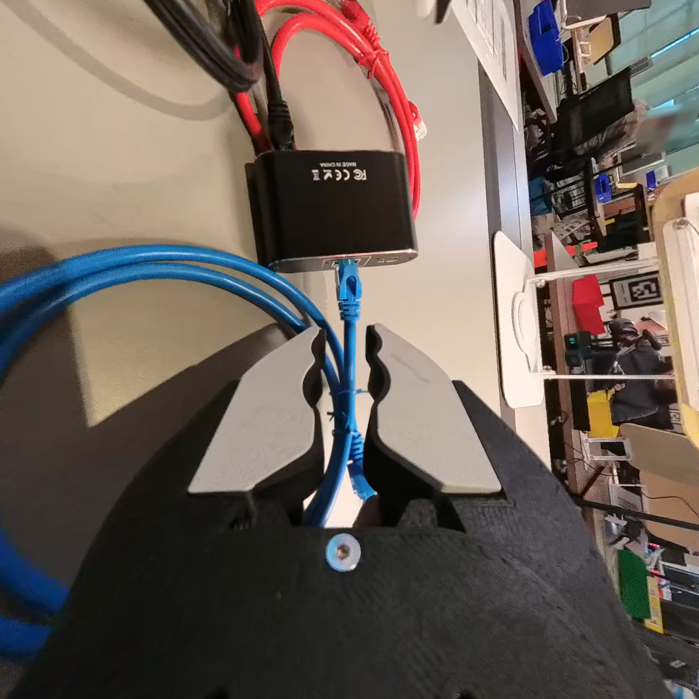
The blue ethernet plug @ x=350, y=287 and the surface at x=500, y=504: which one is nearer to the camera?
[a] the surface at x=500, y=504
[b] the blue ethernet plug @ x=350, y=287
a
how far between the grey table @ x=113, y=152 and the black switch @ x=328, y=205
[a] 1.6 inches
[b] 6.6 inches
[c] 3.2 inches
c
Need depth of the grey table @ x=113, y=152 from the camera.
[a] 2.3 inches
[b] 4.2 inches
b
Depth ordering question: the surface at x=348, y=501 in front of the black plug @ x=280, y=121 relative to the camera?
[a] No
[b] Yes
a
